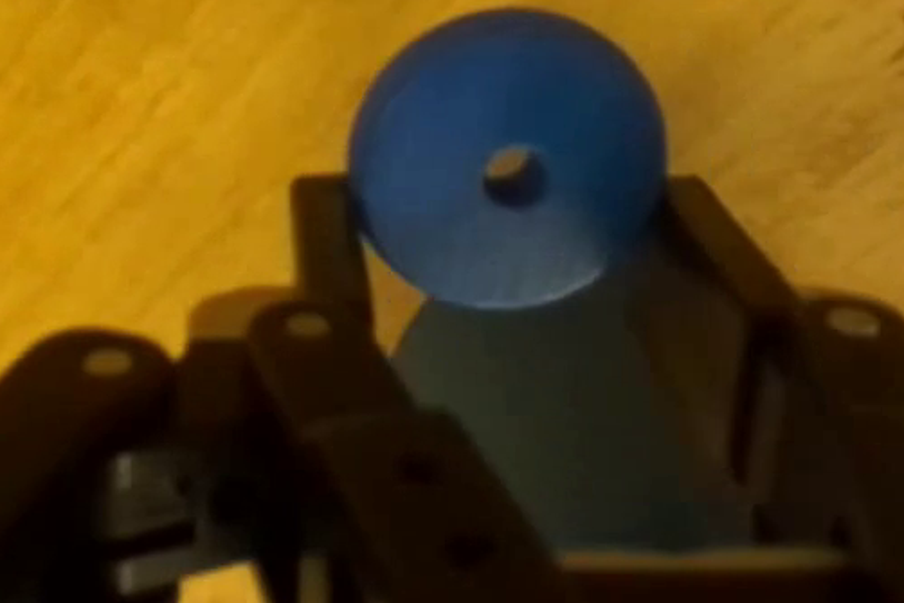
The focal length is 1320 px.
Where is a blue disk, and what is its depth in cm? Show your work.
Position in the image: (512, 137)
Endpoints: (348, 159), (663, 159)
Apparent span = 663 - 348 = 315 px
Actual span ≈ 3.9 cm
Depth = focal length × actual span / apparent span = 1320 × 3.9 / 315 = 16.3 cm
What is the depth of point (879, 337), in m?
0.12
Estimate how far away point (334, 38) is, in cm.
20.8
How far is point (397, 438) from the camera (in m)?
0.10
